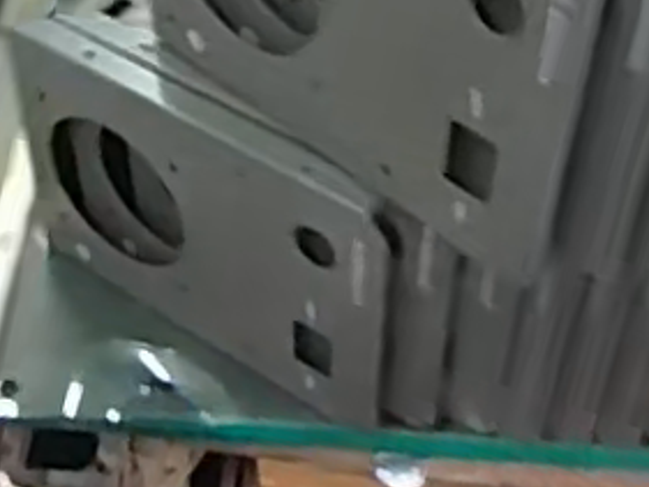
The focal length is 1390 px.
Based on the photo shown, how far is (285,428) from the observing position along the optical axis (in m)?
0.65

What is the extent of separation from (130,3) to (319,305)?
164 millimetres

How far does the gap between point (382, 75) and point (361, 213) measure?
0.209ft

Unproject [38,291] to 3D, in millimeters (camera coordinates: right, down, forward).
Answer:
(-148, 25, 712)

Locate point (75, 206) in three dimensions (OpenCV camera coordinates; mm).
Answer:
(-127, -19, 705)

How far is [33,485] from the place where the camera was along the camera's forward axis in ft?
2.37

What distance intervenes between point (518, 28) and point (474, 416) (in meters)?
0.24

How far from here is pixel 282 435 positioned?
0.65 m

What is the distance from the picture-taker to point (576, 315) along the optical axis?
586mm

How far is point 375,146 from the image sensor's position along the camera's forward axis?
0.54 m

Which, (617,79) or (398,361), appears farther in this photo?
(398,361)

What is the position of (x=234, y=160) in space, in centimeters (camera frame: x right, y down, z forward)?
(-3.8, -3.5, 58.2)

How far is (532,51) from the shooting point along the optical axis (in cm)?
45.3

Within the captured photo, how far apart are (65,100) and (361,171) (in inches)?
6.48

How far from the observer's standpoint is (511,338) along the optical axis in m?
0.60

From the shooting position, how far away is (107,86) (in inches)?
24.09

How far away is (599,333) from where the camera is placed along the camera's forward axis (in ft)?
1.96

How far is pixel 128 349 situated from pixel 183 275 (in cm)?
5.9

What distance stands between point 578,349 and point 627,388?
34 mm
